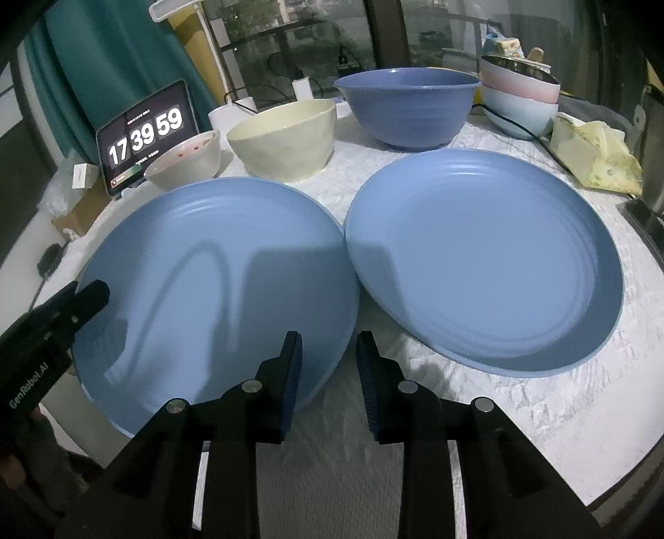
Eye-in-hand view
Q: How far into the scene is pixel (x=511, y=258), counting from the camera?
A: ~132 millimeters
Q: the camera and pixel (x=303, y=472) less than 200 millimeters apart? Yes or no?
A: yes
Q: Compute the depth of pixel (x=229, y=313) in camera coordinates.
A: ~145 millimeters
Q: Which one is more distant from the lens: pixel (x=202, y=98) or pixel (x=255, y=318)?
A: pixel (x=202, y=98)
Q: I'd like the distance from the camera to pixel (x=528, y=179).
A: ~157 millimeters
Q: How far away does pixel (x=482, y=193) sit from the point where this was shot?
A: ~171 millimeters
